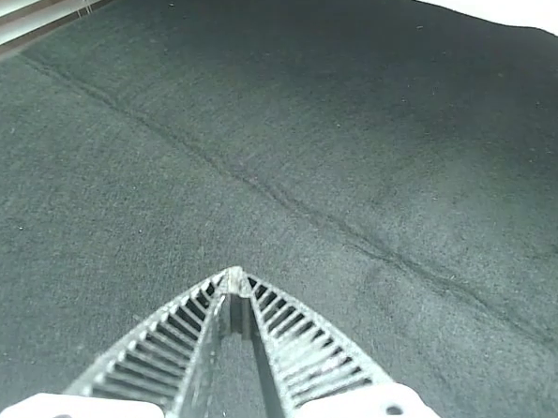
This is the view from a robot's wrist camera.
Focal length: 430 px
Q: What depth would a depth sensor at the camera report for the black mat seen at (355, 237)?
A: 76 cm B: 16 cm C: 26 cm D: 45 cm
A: C
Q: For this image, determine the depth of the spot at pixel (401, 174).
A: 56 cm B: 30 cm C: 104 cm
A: B
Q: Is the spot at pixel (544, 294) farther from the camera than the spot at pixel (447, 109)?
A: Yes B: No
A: B
